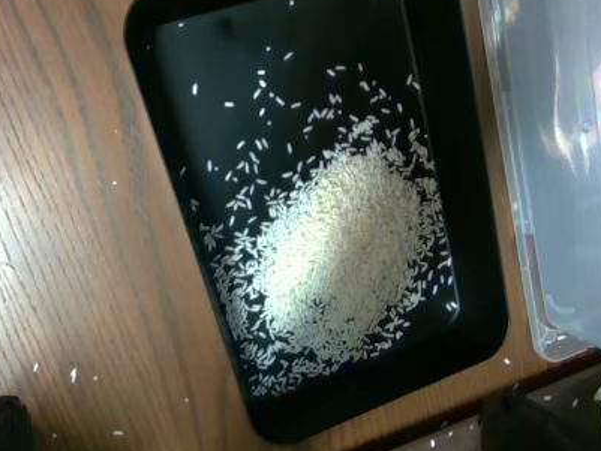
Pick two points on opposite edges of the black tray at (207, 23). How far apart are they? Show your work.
Actual size ≈ 18.8 cm
Edge pixels: (187, 226), (479, 129)
Size in pixels = √((479 − 187)² + (226 − 129)²) = 308 px
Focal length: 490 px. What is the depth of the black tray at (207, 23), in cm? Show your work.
Distance = focal length × actual size / size in pixels = 490 × 18.8 / 308 = 29.9 cm
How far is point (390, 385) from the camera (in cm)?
34.6
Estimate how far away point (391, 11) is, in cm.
30.3
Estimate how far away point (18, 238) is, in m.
0.282
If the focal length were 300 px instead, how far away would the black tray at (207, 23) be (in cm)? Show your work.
Distance = focal length × actual size / size in pixels = 300 × 18.8 / 308 = 18.3 cm
